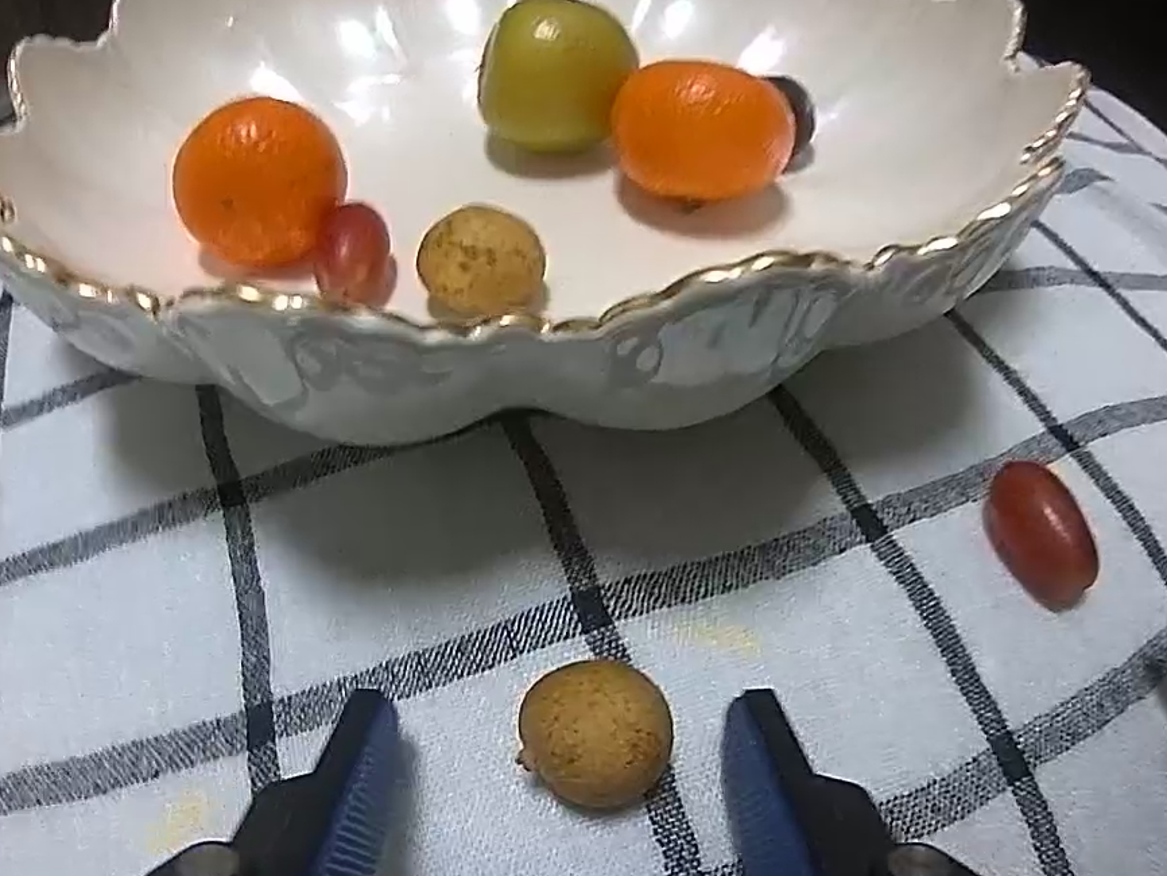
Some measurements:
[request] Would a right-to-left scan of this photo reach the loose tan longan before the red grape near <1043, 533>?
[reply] No.
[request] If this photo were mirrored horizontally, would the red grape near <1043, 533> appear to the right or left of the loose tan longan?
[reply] Left.
